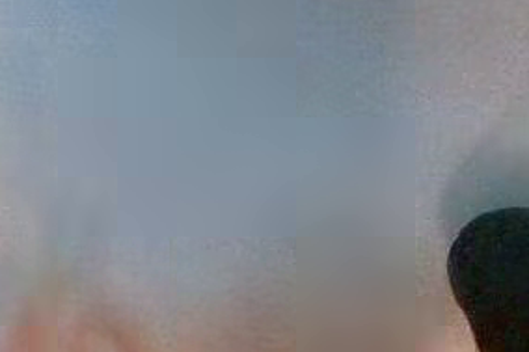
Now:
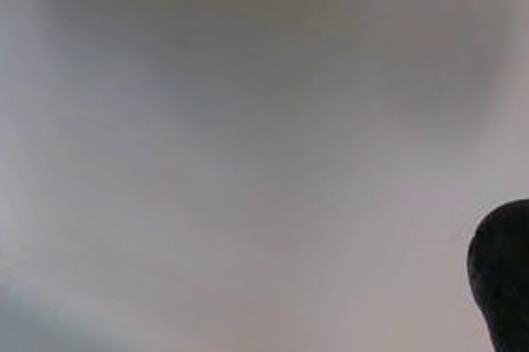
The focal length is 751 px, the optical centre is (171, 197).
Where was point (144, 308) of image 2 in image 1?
out of view
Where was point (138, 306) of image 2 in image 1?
out of view
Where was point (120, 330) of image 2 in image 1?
out of view
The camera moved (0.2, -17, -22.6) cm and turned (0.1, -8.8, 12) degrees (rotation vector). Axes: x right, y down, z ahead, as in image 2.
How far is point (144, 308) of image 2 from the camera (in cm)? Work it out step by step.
Same point in image 1: out of view, so can't triangulate
Depth ≈ 23.1 cm
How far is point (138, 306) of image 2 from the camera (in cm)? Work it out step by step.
Same point in image 1: out of view, so can't triangulate
Depth ≈ 23.2 cm
